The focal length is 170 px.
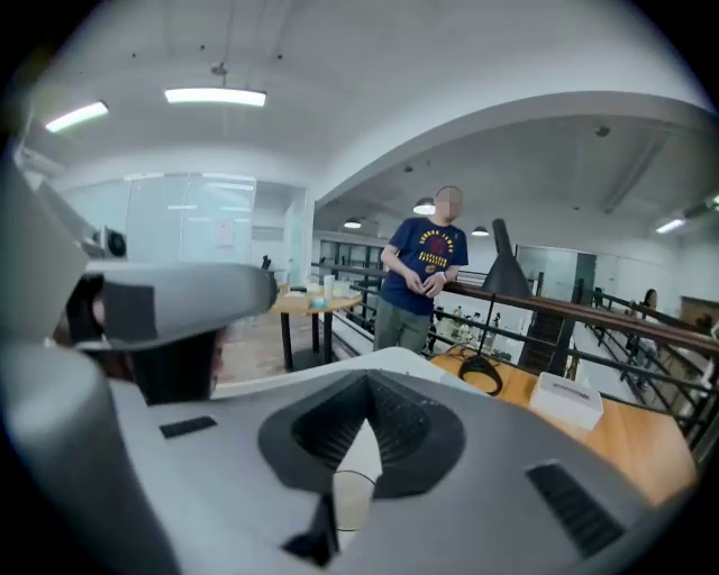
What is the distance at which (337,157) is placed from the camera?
217.5 cm

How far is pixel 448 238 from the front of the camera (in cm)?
98.8

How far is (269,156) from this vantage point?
2196mm

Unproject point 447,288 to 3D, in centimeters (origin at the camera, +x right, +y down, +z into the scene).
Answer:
(53.5, 0.9, 107.2)

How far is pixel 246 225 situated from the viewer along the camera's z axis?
2228mm

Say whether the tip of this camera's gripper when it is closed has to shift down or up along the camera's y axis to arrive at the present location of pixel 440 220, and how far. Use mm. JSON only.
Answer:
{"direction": "up", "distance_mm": 479}

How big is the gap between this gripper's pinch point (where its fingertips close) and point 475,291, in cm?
104.7

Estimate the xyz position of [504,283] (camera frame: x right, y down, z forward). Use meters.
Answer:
(0.348, -0.008, 0.361)

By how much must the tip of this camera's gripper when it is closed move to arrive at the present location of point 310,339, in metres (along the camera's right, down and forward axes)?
(-0.760, 0.660, 2.037)

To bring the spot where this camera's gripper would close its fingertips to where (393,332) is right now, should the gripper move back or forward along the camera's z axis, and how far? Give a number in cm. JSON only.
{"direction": "forward", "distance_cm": 99.5}

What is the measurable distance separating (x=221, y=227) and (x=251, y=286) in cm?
302.5

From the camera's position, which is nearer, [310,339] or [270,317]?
[310,339]

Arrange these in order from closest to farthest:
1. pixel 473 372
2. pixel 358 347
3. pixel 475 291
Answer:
pixel 473 372
pixel 475 291
pixel 358 347

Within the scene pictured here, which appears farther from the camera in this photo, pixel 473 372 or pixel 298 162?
pixel 298 162

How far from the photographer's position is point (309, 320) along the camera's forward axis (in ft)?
9.103

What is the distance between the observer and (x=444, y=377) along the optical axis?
187 mm

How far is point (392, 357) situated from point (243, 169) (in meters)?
3.415

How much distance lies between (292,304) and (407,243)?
2.832ft

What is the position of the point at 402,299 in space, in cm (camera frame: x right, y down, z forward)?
(22.0, 8.0, 104.8)

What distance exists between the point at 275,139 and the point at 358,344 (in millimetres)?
3518

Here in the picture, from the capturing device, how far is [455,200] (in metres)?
0.918

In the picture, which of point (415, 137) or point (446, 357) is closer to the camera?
point (446, 357)

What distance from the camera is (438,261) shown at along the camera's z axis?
999 mm

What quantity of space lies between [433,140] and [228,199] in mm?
2836

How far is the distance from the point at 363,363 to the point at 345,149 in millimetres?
2709

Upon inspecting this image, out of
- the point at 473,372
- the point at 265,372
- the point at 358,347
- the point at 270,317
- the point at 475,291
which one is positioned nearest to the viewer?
the point at 473,372

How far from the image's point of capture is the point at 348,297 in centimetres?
146.5
